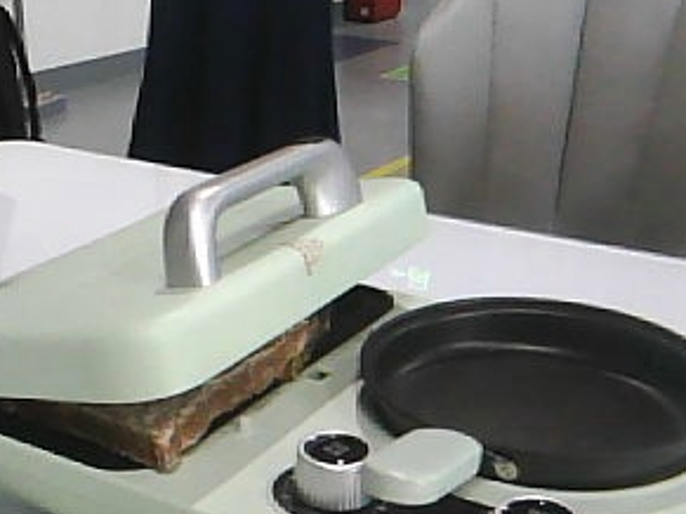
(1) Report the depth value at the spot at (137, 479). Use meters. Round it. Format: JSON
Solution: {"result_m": 0.47}
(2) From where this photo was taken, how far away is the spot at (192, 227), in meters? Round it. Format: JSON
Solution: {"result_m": 0.48}
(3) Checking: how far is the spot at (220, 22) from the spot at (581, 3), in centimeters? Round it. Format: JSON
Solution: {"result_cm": 83}
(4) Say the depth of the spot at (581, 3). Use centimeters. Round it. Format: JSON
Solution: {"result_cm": 180}
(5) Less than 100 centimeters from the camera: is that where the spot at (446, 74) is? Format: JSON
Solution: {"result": false}
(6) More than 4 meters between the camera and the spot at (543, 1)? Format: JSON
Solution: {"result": false}
